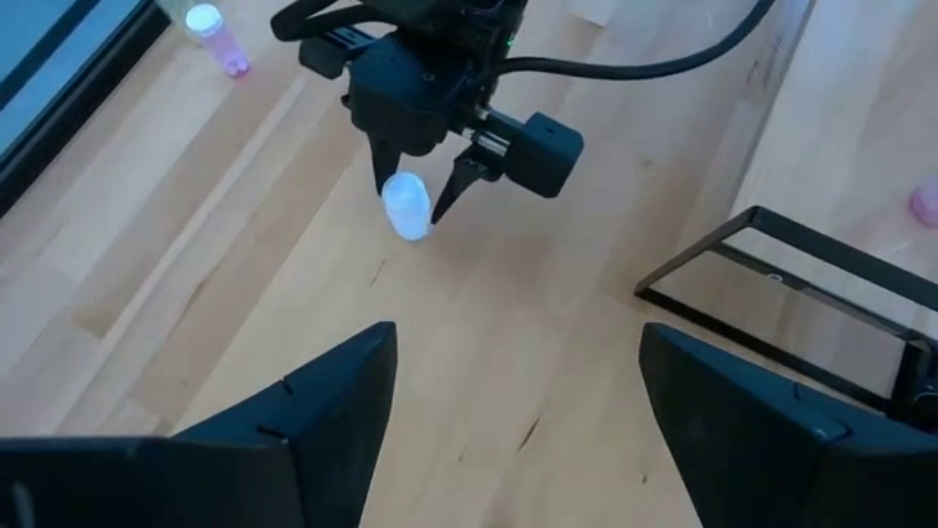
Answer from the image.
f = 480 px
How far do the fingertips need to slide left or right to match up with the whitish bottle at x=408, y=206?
It's 6 centimeters left.

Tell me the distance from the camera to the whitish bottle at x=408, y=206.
I'd estimate 35 centimeters.

